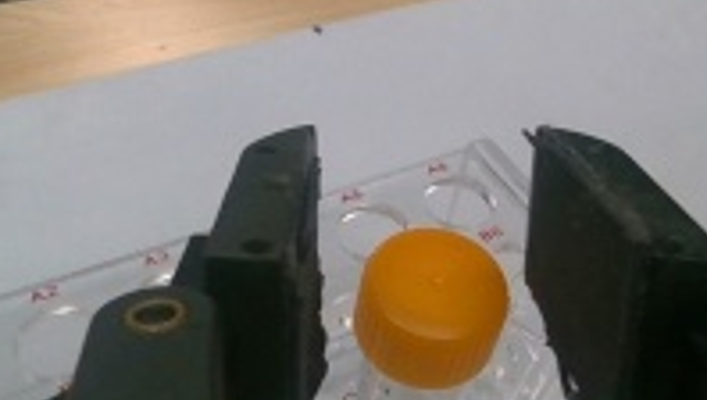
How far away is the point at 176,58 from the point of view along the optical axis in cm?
36.8

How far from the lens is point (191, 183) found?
284 millimetres

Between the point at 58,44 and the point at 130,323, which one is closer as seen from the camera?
the point at 130,323

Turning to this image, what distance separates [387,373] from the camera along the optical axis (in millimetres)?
108

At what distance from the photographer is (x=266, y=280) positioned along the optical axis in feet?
0.255

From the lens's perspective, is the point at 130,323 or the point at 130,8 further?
the point at 130,8

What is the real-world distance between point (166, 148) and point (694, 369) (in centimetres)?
24.3

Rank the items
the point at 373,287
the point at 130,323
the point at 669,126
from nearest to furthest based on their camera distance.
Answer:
the point at 130,323 → the point at 373,287 → the point at 669,126

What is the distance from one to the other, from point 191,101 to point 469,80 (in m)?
0.121

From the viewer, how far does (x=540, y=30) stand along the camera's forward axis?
37.3 centimetres

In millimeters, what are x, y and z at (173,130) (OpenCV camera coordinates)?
(-71, -27, 303)

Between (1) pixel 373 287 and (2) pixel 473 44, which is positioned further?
(2) pixel 473 44

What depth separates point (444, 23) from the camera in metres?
0.370

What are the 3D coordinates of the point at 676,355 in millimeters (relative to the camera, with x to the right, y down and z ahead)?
(33, 16, 80)

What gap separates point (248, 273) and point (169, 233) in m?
0.196

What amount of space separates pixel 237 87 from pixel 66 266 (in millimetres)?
108

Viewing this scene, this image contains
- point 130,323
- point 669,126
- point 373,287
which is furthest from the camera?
point 669,126

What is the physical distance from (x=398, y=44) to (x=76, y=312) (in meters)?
0.230

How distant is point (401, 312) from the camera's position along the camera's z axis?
10.3cm

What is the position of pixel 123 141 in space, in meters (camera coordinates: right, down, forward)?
(-0.088, -0.023, 0.296)

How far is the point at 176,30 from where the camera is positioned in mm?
383

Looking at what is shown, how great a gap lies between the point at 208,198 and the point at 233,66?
78 millimetres

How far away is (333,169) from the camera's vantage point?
11.61 inches
